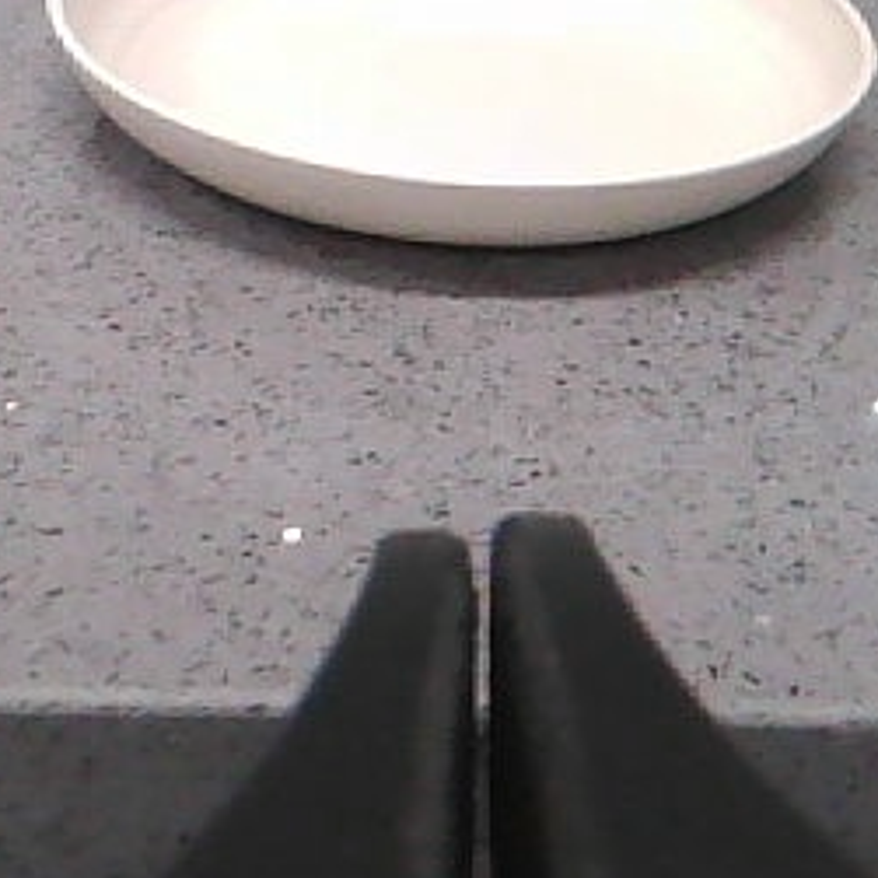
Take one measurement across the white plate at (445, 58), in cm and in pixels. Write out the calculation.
Real size: about 18.4 cm
Edge pixels: (59, 31), (865, 89)
Size in the image = sqrt((865 - 59)^2 + (89 - 31)^2) = 808 px
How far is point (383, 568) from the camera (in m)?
0.106
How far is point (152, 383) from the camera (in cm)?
31.4
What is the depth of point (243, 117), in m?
0.402
